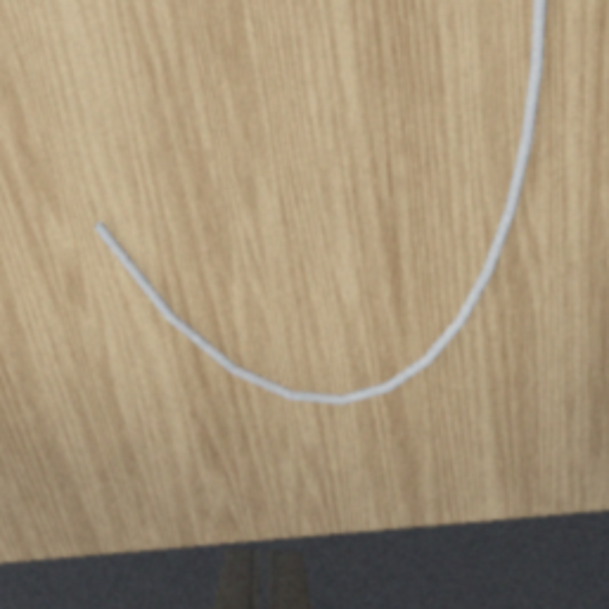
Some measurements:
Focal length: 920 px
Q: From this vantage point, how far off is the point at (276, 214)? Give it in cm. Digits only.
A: 38.0
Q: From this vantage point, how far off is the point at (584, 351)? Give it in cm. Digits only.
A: 41.6
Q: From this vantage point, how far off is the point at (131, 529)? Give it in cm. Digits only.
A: 47.4
